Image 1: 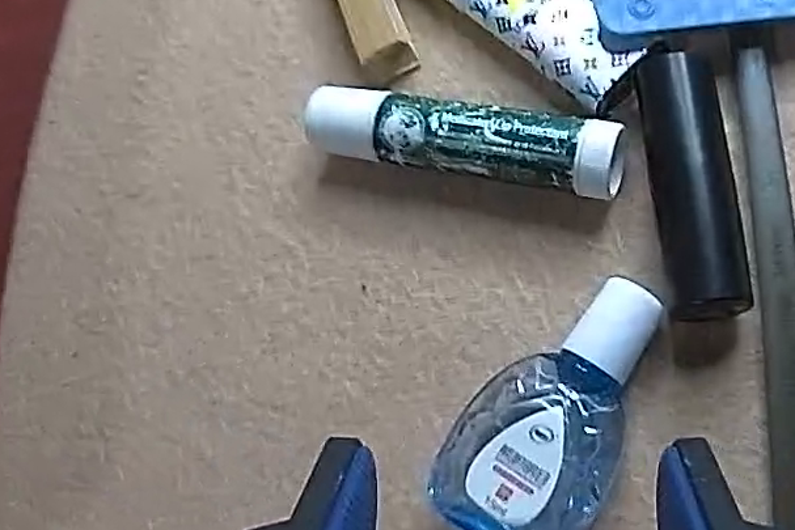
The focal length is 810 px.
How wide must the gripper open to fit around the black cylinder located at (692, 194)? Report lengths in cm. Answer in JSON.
{"value_cm": 1.6}
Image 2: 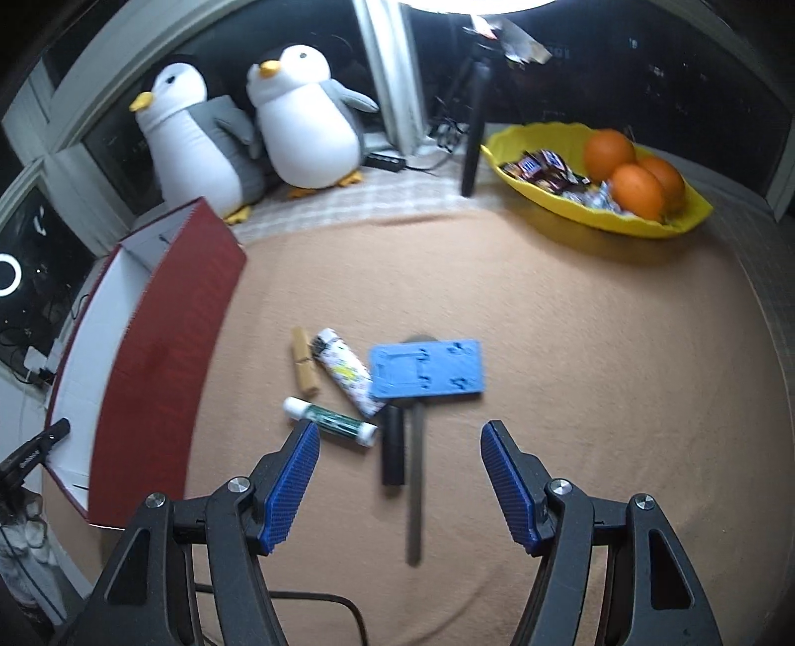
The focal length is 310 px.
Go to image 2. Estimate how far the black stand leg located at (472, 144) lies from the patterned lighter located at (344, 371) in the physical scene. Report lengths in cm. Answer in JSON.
{"value_cm": 26.5}
